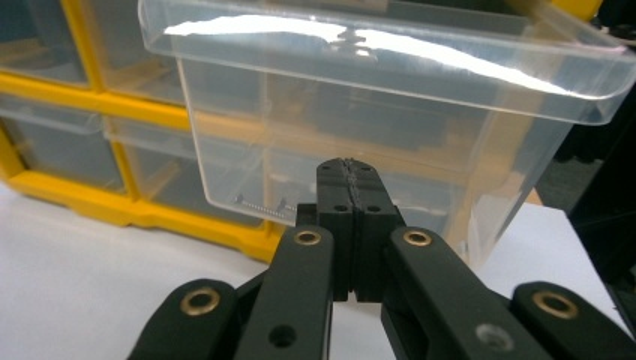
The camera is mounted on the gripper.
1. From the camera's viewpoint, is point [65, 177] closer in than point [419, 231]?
no
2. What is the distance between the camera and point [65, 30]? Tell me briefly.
Maybe 19.9 cm.
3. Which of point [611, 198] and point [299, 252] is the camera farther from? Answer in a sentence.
I think point [611, 198].
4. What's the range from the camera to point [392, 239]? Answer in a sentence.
The depth is 7.5 cm.
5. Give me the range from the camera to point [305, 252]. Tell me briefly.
7.0 cm, roughly.
